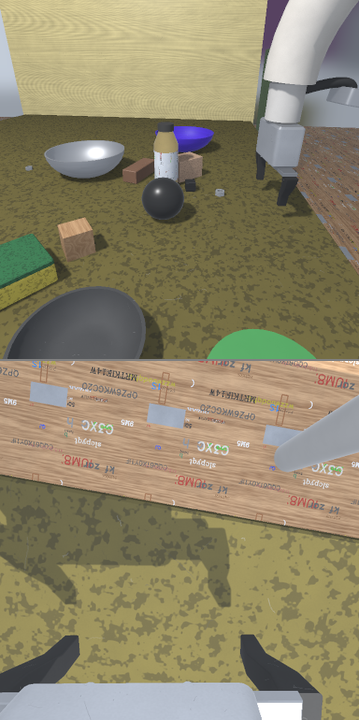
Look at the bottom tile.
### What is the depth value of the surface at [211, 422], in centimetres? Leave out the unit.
84.9

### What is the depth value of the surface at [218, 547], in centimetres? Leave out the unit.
17.1

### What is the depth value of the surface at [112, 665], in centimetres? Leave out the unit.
18.9

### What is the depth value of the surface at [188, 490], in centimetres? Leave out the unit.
88.7

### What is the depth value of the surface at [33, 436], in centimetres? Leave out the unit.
89.8

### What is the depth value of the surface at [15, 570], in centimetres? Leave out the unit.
18.4

